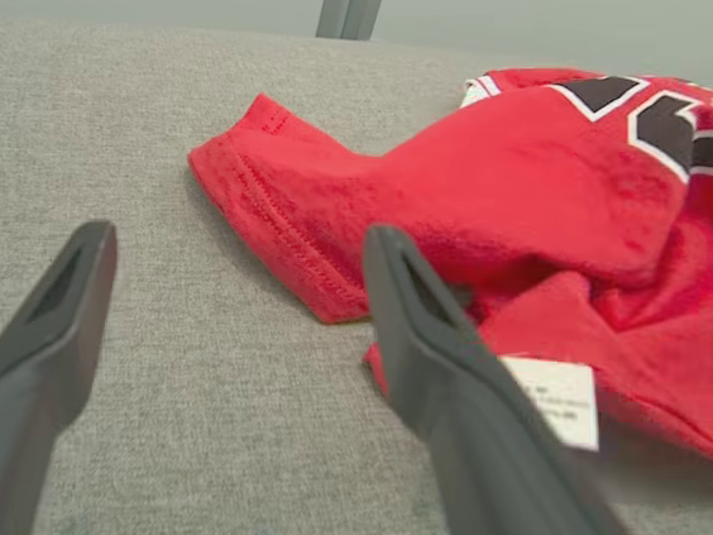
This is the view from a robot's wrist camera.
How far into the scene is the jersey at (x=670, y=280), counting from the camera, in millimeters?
239 mm
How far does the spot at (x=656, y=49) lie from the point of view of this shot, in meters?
0.879 m
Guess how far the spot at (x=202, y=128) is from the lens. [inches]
10.7 in
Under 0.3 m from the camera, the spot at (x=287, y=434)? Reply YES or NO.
YES
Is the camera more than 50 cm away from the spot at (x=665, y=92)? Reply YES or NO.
NO
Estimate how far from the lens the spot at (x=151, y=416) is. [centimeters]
16.9 cm
